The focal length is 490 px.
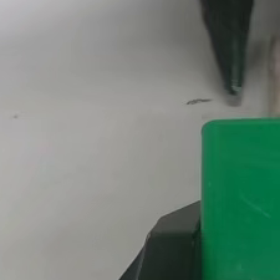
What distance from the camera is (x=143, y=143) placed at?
4.57 inches

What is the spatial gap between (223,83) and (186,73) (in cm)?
1.0

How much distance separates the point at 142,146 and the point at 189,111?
1.4 centimetres

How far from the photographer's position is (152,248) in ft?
0.243

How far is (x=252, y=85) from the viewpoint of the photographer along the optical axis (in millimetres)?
117

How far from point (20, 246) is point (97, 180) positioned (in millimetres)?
21

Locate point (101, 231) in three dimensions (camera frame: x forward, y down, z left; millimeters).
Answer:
(106, 19, 8)

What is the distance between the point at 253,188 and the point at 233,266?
1.3 cm

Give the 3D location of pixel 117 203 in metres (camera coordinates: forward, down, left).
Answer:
(0.109, 0.014, 0.005)

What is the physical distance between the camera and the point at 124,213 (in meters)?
0.107

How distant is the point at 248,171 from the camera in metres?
0.076

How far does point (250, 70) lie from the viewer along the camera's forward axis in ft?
0.392

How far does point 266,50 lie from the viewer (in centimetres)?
12.2

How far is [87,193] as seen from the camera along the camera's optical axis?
11.2 cm

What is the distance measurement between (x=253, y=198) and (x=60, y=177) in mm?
56

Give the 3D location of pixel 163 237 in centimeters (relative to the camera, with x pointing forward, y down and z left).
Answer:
(7.6, 1.5, -0.4)

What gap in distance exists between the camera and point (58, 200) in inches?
4.47

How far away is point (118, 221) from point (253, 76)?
47mm
